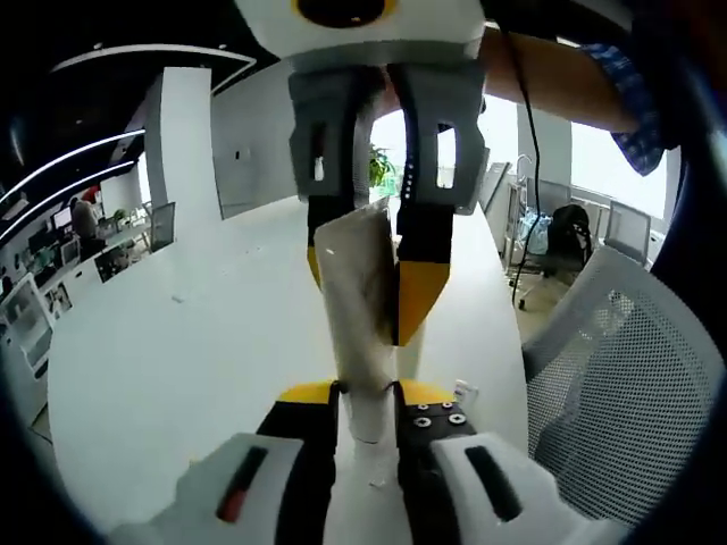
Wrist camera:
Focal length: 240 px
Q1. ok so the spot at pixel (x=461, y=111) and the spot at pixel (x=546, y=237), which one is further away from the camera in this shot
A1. The spot at pixel (x=546, y=237)

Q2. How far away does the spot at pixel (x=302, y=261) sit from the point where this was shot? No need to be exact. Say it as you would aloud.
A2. Twenty inches

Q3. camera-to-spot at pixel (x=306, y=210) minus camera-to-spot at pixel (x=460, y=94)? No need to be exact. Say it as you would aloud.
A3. Thirty-seven inches

